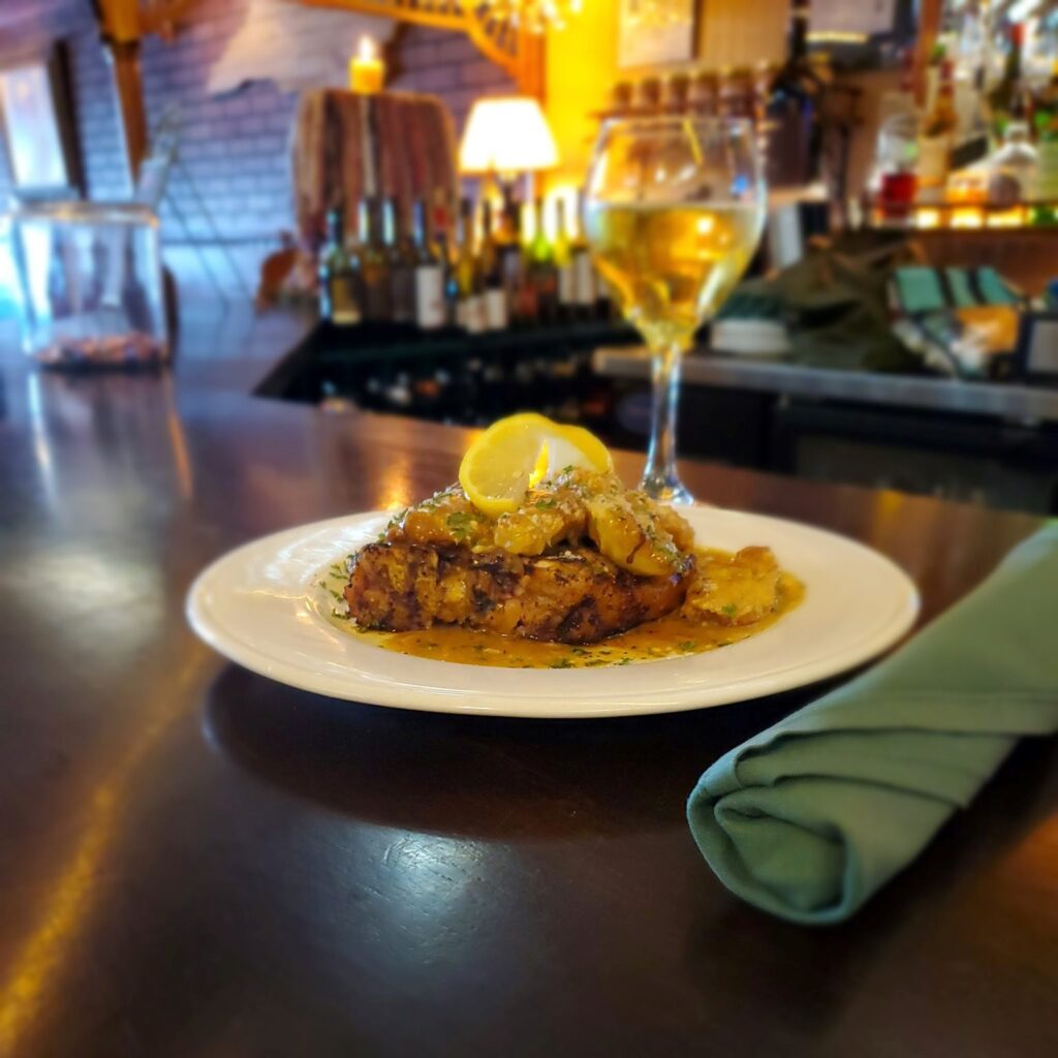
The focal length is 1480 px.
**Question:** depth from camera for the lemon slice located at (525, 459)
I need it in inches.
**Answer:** Somewhere near 25.0 inches.

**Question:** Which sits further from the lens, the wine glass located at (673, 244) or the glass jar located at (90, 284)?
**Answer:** It's the glass jar.

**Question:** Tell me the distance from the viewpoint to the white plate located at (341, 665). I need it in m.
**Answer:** The depth is 0.556 meters.

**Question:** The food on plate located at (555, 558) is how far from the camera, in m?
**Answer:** I'd estimate 0.599 meters.

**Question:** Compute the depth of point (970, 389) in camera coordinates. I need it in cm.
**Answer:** 147.7 centimeters, roughly.

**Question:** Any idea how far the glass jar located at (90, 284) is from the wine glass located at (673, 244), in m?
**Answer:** Around 0.862 meters.

